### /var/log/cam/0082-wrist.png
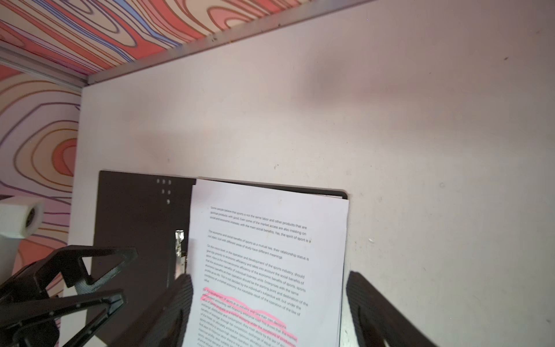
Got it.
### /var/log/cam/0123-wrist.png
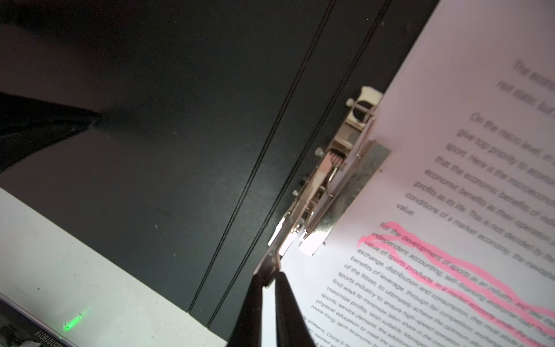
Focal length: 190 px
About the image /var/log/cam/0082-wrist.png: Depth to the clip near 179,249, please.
It's roughly 29.5 centimetres from the lens.
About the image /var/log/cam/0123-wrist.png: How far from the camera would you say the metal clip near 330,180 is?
About 10.4 centimetres from the camera.
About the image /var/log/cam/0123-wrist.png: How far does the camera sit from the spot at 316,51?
Around 8.8 centimetres.
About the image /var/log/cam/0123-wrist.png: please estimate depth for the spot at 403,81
Approximately 8.4 centimetres.
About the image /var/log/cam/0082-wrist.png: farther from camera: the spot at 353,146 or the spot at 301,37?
It's the spot at 301,37.
